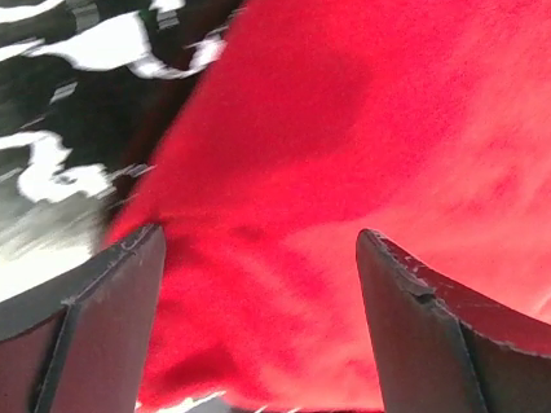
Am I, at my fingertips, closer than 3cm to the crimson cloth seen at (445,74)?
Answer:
no
